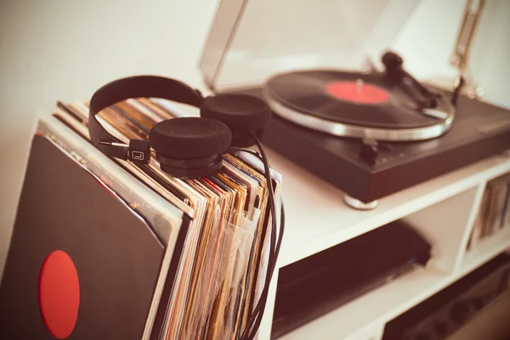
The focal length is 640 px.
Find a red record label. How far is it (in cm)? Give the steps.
Position in the image: (357, 92)
Opposite edges: (325, 87), (388, 96)
Size in pixels = sqrt((388 - 325)^2 + (96 - 87)^2) = 64 px
Actual size ≈ 9.7 cm
Depth = focal length * actual size / size in pixels = 640 * 9.7 / 64 = 97.0 cm
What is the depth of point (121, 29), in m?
0.957
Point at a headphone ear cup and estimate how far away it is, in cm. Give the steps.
Position in the image: (189, 145)
Opposite edges: (150, 145), (229, 144)
Size in pixels = sqrt((229 - 150)^2 + (145 - 144)^2) = 79 px
Actual size ≈ 7.9 cm
Depth = focal length * actual size / size in pixels = 640 * 7.9 / 79 = 64.0 cm
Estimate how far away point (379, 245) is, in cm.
98.2
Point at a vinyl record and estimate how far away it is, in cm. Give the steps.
Position in the image: (352, 104)
Opposite edges: (263, 89), (449, 123)
Size in pixels = sqrt((449 - 263)^2 + (123 - 89)^2) = 189 px
Actual size ≈ 26.4 cm
Depth = focal length * actual size / size in pixels = 640 * 26.4 / 189 = 89.4 cm
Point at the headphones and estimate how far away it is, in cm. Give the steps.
Position in the image: (180, 133)
Opposite edges: (88, 120), (262, 130)
Size in pixels = sqrt((262 - 88)^2 + (130 - 120)^2) = 174 px
Actual size ≈ 17.9 cm
Depth = focal length * actual size / size in pixels = 640 * 17.9 / 174 = 65.8 cm
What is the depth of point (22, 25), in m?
0.860
